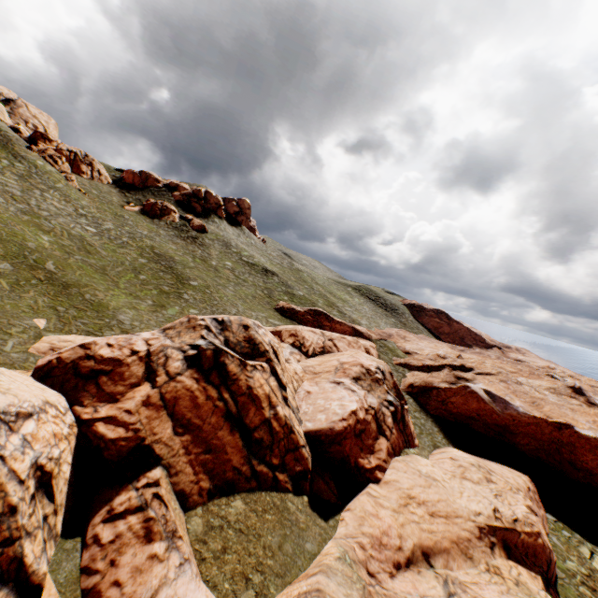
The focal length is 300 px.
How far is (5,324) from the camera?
19906 mm

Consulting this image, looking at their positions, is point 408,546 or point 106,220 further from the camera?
point 106,220

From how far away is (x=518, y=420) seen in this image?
3559cm

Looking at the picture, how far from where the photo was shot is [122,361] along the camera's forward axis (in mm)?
17359

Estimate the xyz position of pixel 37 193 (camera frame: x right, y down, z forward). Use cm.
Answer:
(-3278, -1319, 3753)

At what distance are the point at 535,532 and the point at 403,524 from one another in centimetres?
1032

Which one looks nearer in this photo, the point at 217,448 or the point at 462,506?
the point at 217,448

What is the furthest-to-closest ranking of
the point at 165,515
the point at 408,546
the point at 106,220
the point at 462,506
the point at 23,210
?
the point at 106,220 > the point at 23,210 > the point at 462,506 > the point at 408,546 > the point at 165,515

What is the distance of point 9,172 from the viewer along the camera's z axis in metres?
37.3

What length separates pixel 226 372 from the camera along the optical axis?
63.8 feet

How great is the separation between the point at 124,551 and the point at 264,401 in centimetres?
1004

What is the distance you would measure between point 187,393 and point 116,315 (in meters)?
13.8

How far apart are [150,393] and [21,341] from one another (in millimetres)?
10730

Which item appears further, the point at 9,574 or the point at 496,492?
the point at 496,492

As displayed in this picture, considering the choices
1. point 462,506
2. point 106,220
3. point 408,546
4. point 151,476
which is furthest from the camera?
point 106,220

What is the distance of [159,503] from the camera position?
13664 mm

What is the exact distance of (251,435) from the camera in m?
18.8

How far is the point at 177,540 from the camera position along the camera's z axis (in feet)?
42.9

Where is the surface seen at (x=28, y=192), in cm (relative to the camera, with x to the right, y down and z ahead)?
(-3285, -1288, 3631)

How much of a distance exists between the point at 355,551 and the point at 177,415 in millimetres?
12532

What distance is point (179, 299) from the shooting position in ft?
113

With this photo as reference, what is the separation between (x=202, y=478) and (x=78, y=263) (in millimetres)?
25785

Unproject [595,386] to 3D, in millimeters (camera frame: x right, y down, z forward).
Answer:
(64430, 18974, 64938)
